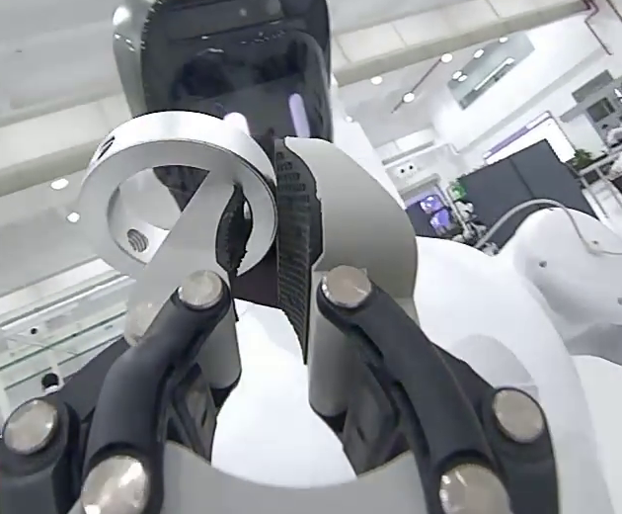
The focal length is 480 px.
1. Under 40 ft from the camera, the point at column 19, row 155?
Yes
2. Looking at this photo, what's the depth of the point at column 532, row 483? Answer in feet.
0.2
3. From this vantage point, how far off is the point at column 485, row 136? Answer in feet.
22.7
